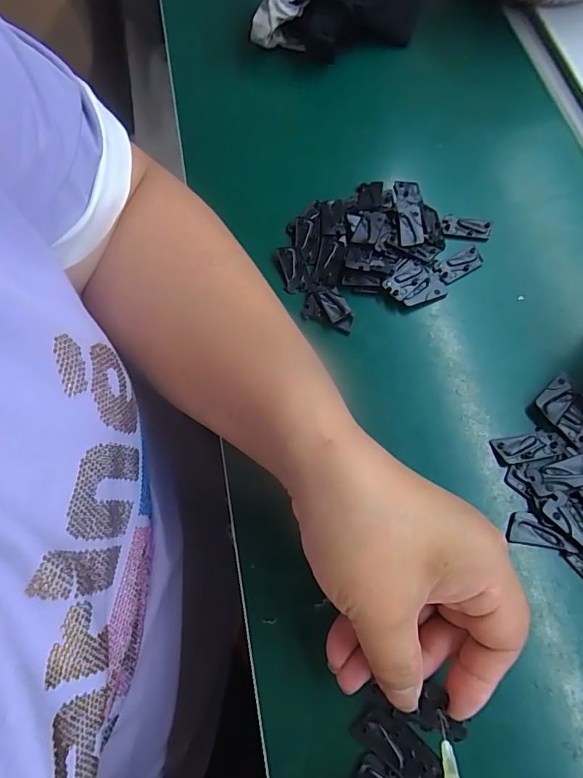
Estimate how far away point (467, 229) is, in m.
0.308
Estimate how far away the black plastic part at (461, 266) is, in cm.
29.8
